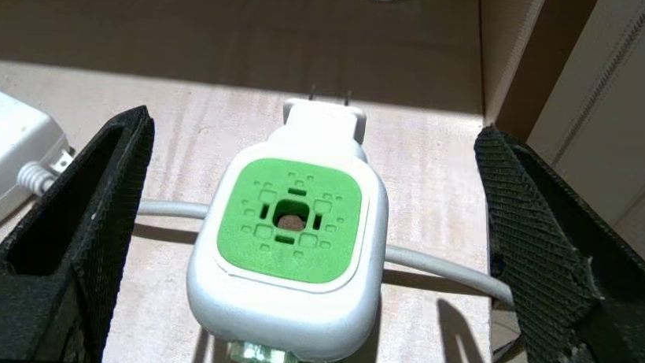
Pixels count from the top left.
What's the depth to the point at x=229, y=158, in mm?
I'd estimate 240 mm.

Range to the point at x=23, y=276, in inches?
2.7 in from the camera.

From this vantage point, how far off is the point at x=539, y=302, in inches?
About 3.9 in.

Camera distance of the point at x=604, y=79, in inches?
The camera is 19.5 in from the point at x=604, y=79.

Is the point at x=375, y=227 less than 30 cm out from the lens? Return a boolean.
true

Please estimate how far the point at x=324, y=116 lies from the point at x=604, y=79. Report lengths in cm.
roughly 43.3 cm

